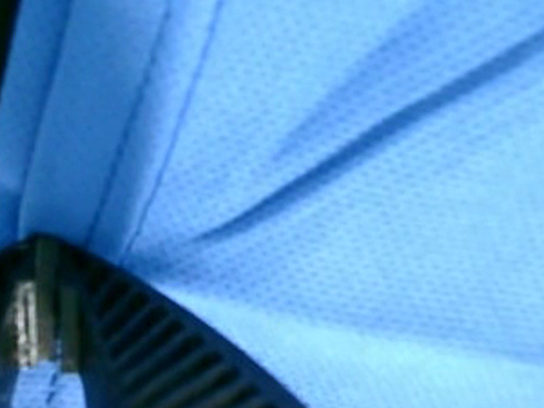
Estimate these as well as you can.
**Question:** Say the depth of the point at 388,363.
(1) 33 millimetres
(2) 153 millimetres
(3) 72 millimetres
**Answer:** (2) 153 millimetres

**Question:** Not the pixel distance, the real one: how far is the point at 388,363 from the blue shirt near 403,68?
(1) 12 millimetres
(2) 20 millimetres
(3) 54 millimetres
(4) 33 millimetres
**Answer:** (3) 54 millimetres

**Question:** From this vantage point, how far off is the blue shirt near 403,68?
(1) 252 millimetres
(2) 179 millimetres
(3) 127 millimetres
**Answer:** (3) 127 millimetres

